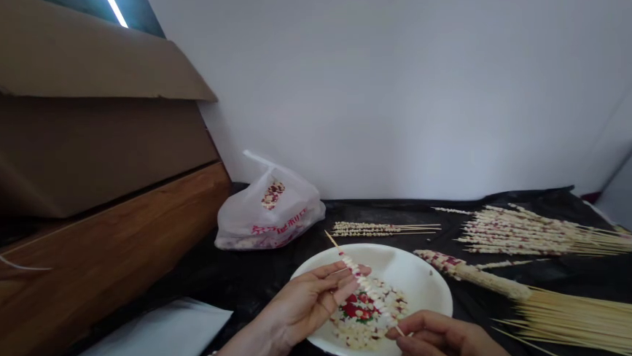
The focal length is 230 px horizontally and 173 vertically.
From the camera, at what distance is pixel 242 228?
0.443 m

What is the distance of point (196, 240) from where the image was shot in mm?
533

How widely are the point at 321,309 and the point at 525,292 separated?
28.0 centimetres

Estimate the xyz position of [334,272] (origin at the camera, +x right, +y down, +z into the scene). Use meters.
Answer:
(0.026, 0.177, 0.297)

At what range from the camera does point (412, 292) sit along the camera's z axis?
302mm

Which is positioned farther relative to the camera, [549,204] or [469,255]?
[549,204]

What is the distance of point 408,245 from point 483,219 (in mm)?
201

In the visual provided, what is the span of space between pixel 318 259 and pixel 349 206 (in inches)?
12.19

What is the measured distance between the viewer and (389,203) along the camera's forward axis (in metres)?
0.634

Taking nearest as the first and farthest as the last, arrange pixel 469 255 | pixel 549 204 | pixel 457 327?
1. pixel 457 327
2. pixel 469 255
3. pixel 549 204

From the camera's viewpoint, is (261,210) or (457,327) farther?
(261,210)

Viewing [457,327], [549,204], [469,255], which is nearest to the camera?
[457,327]

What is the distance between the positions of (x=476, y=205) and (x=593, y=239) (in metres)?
0.228

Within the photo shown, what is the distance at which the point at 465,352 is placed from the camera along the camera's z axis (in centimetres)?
14.7

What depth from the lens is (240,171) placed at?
0.681m

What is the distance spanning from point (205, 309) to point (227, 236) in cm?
17.5

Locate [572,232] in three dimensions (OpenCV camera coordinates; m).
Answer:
(0.481, 0.133, 0.378)

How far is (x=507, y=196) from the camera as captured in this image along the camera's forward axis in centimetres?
55.8

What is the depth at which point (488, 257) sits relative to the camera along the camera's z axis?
37.6 centimetres

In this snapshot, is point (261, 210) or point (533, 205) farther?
point (533, 205)

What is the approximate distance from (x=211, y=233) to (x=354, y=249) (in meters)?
0.385

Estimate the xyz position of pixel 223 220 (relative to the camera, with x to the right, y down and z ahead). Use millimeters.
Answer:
(-185, 114, 455)

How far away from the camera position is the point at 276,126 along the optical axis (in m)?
0.647
